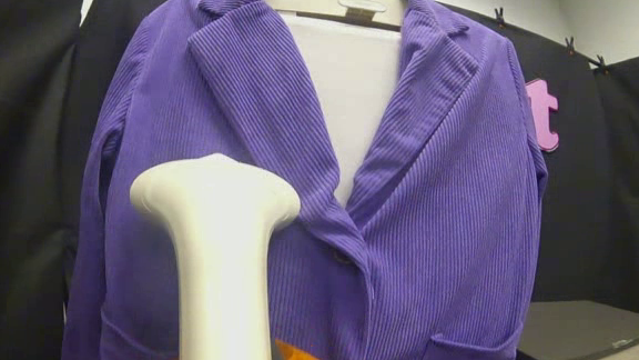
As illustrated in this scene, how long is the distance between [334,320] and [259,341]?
151 mm

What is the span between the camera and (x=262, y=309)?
12.9cm

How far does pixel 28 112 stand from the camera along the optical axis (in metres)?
0.761

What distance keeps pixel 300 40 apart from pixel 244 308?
0.285 m

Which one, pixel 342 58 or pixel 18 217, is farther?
pixel 18 217

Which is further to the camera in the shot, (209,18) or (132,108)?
(209,18)

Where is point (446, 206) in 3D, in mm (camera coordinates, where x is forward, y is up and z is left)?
(295, -23, -109)

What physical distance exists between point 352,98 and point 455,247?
16.7 cm

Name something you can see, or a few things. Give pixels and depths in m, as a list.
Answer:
- white panel (353, 96): 0.312 m
- purple jacket (310, 208): 0.248 m

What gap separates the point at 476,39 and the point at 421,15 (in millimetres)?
80

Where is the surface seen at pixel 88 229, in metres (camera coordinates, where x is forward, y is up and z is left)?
(0.253, -0.045, 0.189)

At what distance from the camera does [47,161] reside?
2.804 ft

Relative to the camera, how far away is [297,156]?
0.858 ft

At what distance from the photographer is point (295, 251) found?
0.855ft

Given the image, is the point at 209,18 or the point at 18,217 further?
the point at 18,217

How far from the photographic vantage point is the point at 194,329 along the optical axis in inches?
4.42

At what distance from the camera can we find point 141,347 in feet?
0.707

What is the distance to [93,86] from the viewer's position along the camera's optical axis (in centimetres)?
98.1
